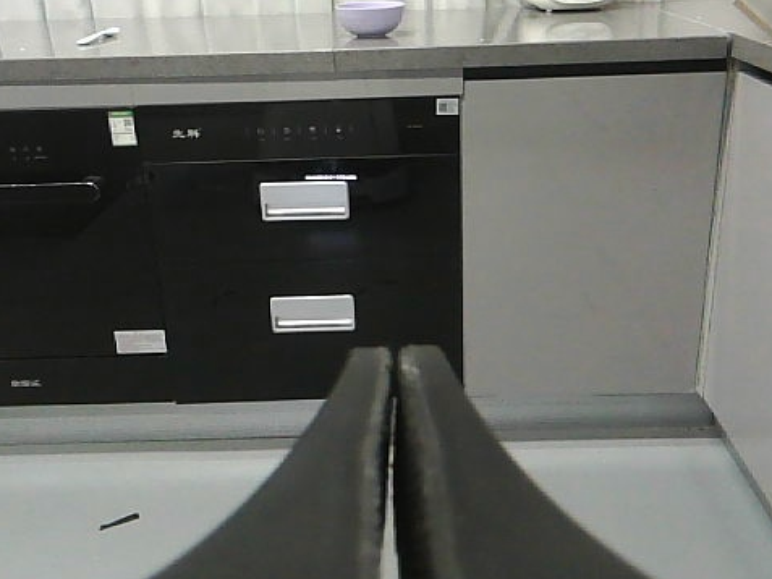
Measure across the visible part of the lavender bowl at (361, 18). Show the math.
Real size: about 11.4 cm
Edge pixels: (339, 18), (400, 18)
Size in the image = 400 - 339 = 61 px
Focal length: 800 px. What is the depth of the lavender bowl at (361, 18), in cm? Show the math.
Depth = focal length * real size / size in the image = 800 * 11.4 / 61 = 149.5 cm
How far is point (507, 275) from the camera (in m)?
1.554
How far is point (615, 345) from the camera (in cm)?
160.6
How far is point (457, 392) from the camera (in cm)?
9.9
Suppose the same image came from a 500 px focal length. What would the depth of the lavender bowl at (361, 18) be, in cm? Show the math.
Depth = focal length * real size / size in the image = 500 * 11.4 / 61 = 93.4 cm
